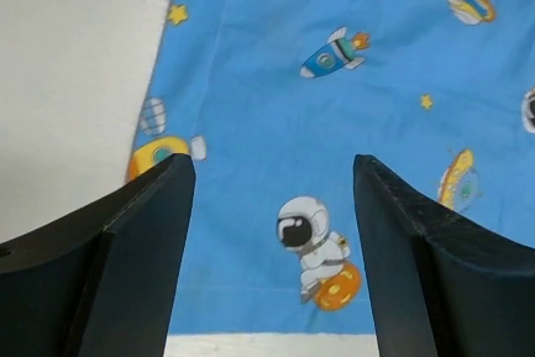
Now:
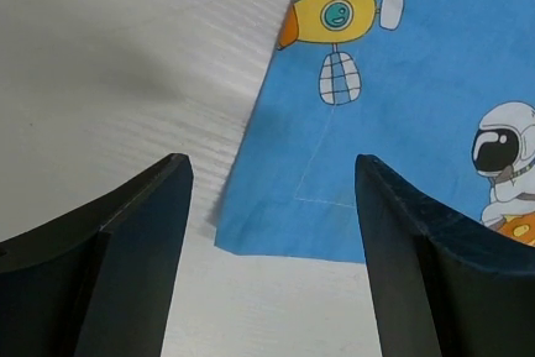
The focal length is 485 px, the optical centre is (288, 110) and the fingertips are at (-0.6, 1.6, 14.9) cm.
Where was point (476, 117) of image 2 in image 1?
[274, 210]
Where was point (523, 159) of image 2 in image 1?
[318, 235]
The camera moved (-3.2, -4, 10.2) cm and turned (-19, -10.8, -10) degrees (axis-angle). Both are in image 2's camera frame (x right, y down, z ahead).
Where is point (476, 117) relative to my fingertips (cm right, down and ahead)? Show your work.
Match in image 1: (274, 210)
Lens distortion: small
Corrected for the turn = (274, 210) rotated by (19, 10.8, 10) degrees = (363, 52)
Disparity in x = 363 - 476 = -113 px
Pixels from centre = 363 - 288 = 75 px
Depth = (focal length × move right - pixels from centre × move ahead) / disparity = (485 × (-3.2) - 75 × 10.2) / (-113) = (-1552 - 765) / (-113) = -2317 / (-113) = 20.5 cm
Right of the camera = (x - centre x) × depth / focal length = (476 - 288) × 20.5 / 485 = 7.9 cm
Down from the camera = (y - centre y) × depth / focal length = (117 - 110) × 20.5 / 485 = 0.3 cm
Offset = (right, down, depth) - fingertips = (7.9, 0.3, 20.5) - (-0.6, 1.6, 14.9) = (8.5, -1.3, 5.6) cm
Would the fingertips close on that exact spot? no
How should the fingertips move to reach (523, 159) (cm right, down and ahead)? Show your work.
Match in image 1: (318, 235)
Lens distortion: small
Corrected for the turn = (318, 235) rotated by (19, 10.8, 10) degrees = (402, 84)
Disparity in x = 402 - 523 = -121 px
Pixels from centre = 402 - 288 = 114 px
Depth = (focal length × move right - pixels from centre × move ahead) / disparity = (485 × (-3.2) - 114 × 10.2) / (-121) = (-1552 - 1162.8) / (-121) = -2714.8 / (-121) = 22.4 cm
Right of the camera = (x - centre x) × depth / focal length = (523 - 288) × 22.4 / 485 = 10.9 cm
Down from the camera = (y - centre y) × depth / focal length = (159 - 110) × 22.4 / 485 = 2.3 cm
Offset = (right, down, depth) - fingertips = (10.9, 2.3, 22.4) - (-0.6, 1.6, 14.9) = (11.5, 0.7, 7.5) cm
Would the fingertips close on that exact spot? no
